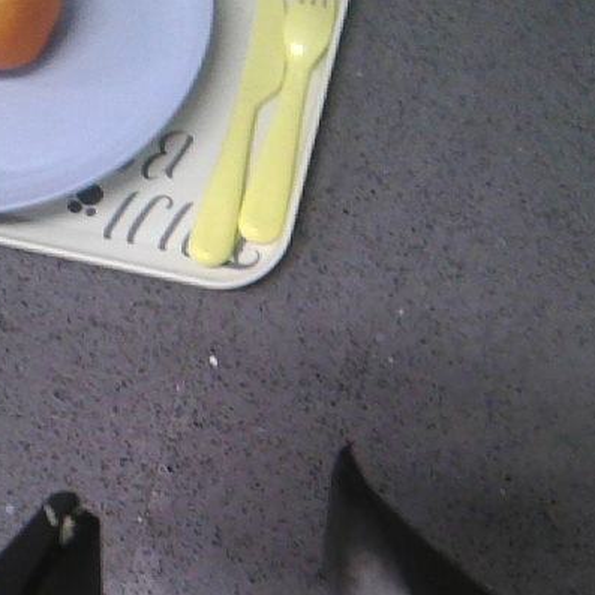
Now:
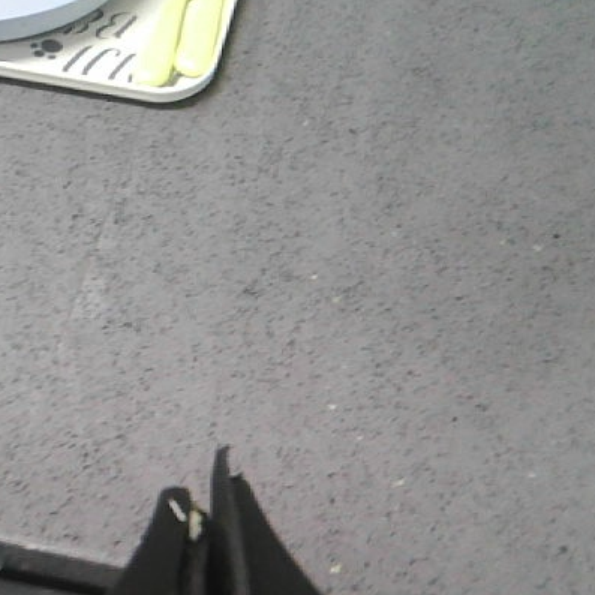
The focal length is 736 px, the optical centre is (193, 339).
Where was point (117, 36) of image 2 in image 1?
[169, 174]
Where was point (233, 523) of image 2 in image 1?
on the gripper
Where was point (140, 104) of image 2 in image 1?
[196, 288]
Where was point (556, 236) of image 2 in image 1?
out of view
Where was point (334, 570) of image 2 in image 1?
out of view
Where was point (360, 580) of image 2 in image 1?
out of view
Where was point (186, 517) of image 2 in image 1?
on the gripper
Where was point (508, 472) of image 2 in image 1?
out of view
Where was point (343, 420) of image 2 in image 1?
out of view
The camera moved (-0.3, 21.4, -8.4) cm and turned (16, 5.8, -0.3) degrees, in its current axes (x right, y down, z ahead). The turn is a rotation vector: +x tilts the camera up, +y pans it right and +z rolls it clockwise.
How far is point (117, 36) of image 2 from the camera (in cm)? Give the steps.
Same point in image 1: (169, 174)
Lens distortion: small
With the camera's turn undone = (169, 174) rotated by (-16, -5.8, 0.3) degrees = (95, 382)
Disparity in y = 382 - 36 = 346 px
Pixels from centre = 382 - 339 = 43 px
Depth = (focal length × move down - pixels from centre × move ahead) / disparity = (736 × 21.4 - 43 × (-8.4)) / 346 = (15750.4 - (-361.2)) / 346 = 16111.6 / 346 = 46.6 cm
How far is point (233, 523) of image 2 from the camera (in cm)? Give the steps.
Same point in image 1: it moves with the camera, so can't triangulate
Depth by eye ≈ 9.7 cm
